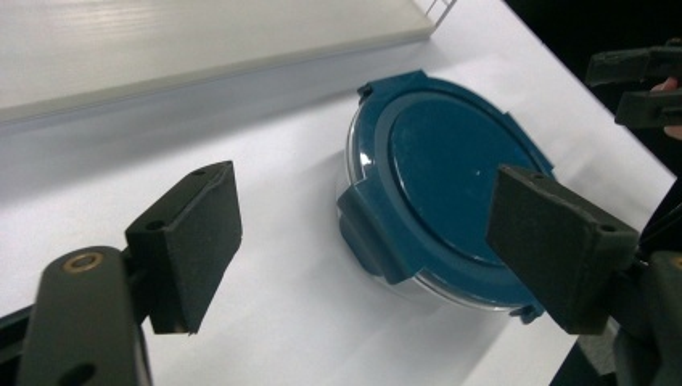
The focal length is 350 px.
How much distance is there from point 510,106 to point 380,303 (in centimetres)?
28.9

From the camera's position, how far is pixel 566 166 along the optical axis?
1.233 ft

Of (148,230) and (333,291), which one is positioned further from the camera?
(333,291)

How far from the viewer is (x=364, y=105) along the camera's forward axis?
0.638 feet

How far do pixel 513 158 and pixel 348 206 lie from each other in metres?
0.123

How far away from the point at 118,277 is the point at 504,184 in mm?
97

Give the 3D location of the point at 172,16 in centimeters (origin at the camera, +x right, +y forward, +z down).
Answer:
(-11.6, 23.8, -12.1)

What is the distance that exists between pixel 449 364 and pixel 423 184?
11.7cm

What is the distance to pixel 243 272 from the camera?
7.52 inches

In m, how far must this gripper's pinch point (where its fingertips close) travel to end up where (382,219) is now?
0.057

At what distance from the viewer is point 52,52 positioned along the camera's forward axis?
0.192m

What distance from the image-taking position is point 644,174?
17.15 inches

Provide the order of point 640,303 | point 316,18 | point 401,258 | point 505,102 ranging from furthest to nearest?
point 505,102 > point 316,18 > point 401,258 > point 640,303

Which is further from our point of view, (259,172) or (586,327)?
(259,172)

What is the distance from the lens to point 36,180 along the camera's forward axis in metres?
0.172

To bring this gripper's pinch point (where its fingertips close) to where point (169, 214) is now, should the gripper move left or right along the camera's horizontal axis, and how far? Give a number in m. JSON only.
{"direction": "left", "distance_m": 0.042}

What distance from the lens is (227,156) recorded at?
0.722 feet

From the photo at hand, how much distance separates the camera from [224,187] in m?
0.095

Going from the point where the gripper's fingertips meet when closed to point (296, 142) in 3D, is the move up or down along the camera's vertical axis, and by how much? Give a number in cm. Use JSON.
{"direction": "up", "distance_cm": 3.1}

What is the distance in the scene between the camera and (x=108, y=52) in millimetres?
206

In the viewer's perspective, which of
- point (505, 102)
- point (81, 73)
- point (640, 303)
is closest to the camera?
point (640, 303)

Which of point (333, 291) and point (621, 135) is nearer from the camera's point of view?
point (333, 291)

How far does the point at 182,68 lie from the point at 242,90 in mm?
41

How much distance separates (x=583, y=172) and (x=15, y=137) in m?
0.479

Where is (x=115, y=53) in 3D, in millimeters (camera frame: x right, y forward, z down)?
(-136, 207, -84)

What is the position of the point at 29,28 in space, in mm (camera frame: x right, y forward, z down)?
(-174, 194, -92)

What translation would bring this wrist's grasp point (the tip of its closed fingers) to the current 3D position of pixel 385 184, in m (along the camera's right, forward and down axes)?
(0.017, 0.064, 0.000)
